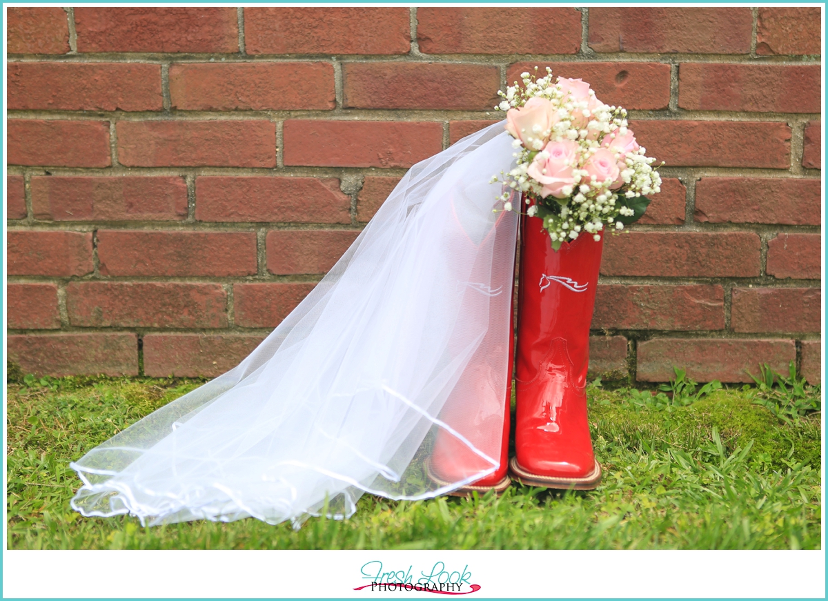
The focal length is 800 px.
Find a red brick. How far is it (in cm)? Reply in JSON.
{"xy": [327, 30], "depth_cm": 99.6}
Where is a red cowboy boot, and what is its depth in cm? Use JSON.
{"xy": [485, 400], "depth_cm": 83.1}
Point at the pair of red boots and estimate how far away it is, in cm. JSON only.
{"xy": [538, 376], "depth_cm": 86.2}
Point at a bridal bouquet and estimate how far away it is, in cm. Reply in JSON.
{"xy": [575, 158], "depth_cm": 77.2}
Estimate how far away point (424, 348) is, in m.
0.822
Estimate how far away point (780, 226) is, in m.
1.021
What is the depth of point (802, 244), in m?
1.020
